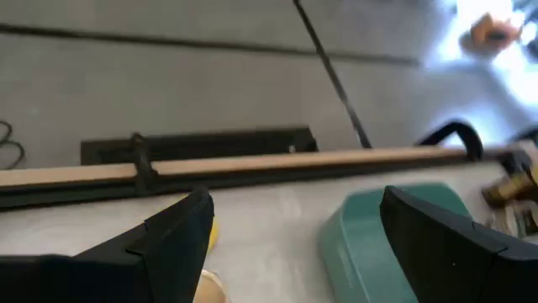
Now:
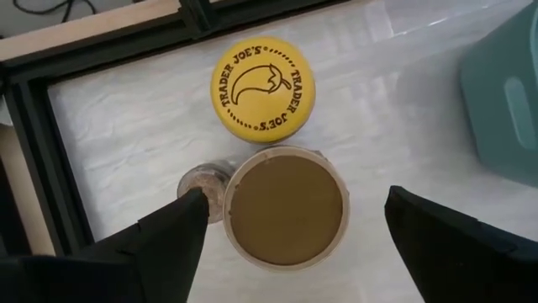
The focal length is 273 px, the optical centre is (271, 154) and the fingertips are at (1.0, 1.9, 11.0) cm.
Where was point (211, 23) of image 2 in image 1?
[155, 187]
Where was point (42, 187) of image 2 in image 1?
out of view
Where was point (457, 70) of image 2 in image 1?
[319, 236]
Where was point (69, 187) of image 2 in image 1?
out of view
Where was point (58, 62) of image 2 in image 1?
[15, 196]
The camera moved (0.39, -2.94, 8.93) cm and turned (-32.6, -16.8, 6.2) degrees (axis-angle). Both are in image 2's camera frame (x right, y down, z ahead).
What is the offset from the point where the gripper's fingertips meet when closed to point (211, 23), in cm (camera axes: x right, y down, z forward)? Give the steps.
Same point in image 1: (155, 187)
Lens distortion: small
Corrected for the turn = (155, 187) rotated by (32.6, 16.8, -6.2) degrees = (233, 34)
Disparity in x = 233 − 211 = 22 px
Pixels from centre = 233 − 271 = -38 px
Depth = (focal length × move right − pixels from centre × move ahead) ÷ disparity = (273 × 0.39 − (-38) × 8.93) ÷ 22 = (106.47 − (-339.34)) ÷ 22 = 445.81 ÷ 22 = 20.3 cm
Right of the camera = (x − centre x) × depth ÷ focal length = (211 − 271) × 20.3 ÷ 273 = -4.5 cm
Down from the camera = (y − centre y) × depth ÷ focal length = (23 − 154) × 20.3 ÷ 273 = -9.7 cm
From the fingertips = (right, down, depth) − fingertips = (-4.5, -9.7, 20.3) − (1.0, 1.9, 11.0) = (-5.5, -11.6, 9.3) cm
Is that point where the fingertips would close? no
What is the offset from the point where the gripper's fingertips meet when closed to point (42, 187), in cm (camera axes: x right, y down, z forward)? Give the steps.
Same point in image 1: out of view, so can't triangulate
Depth by eye ≈ 21.3 cm
Right of the camera ≈ -18.1 cm
Down from the camera ≈ 2.6 cm
From the fingertips = (right, down, depth) − fingertips = (-18.1, 2.6, 21.3) − (1.0, 1.9, 11.0) = (-19.1, 0.7, 10.3) cm
Is that point where the fingertips would close? no
